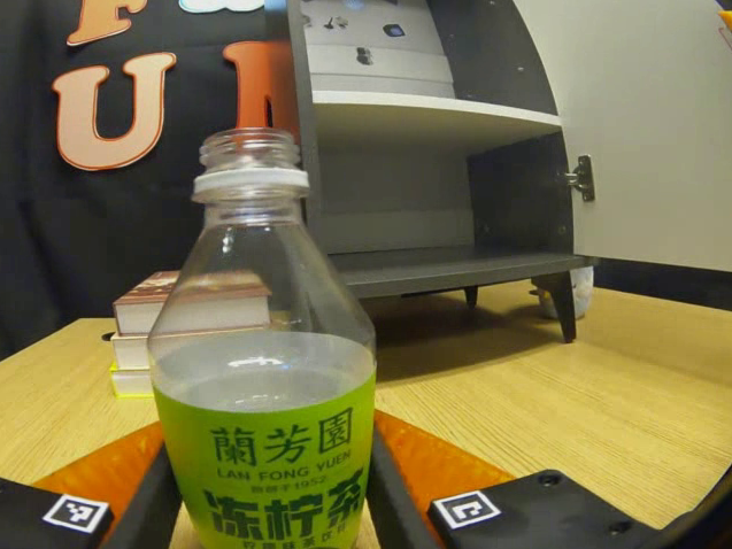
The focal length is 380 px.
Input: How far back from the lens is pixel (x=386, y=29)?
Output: 59 centimetres
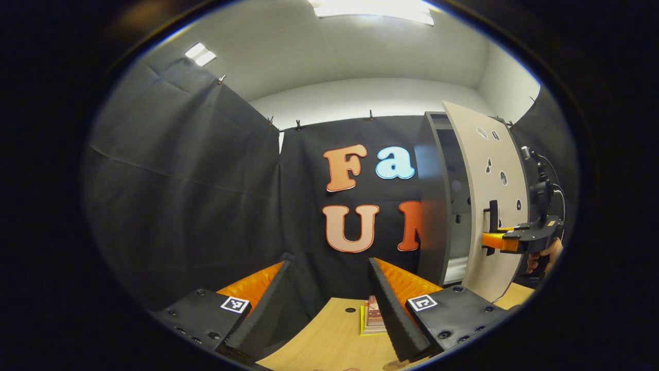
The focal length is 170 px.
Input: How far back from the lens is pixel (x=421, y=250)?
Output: 63 centimetres
